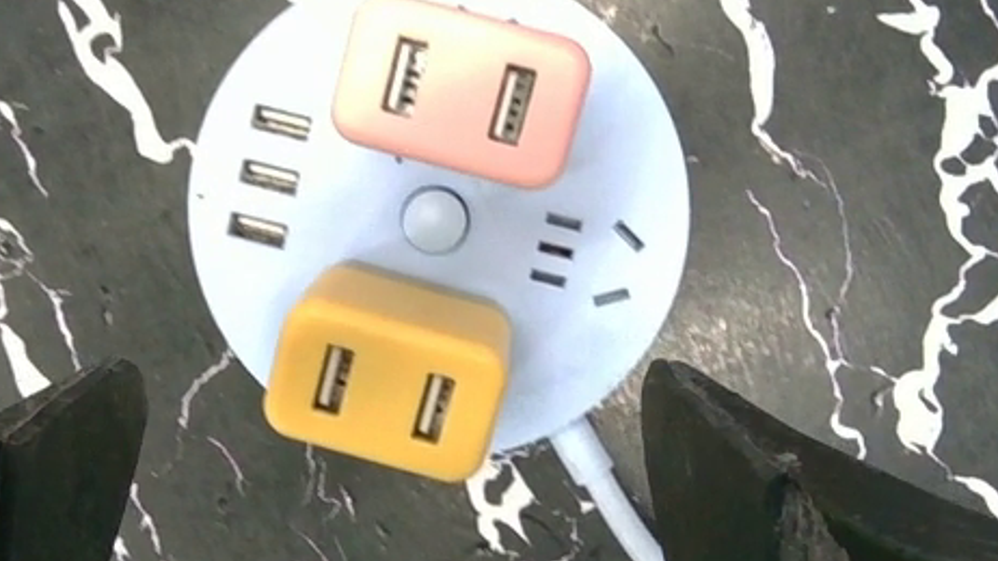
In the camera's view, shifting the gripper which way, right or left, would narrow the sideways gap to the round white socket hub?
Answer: right
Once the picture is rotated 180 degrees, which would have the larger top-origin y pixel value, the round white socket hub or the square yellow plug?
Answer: the round white socket hub
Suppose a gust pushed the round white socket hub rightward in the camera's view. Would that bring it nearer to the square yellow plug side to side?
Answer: no
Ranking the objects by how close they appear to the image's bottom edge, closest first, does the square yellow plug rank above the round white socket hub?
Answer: yes
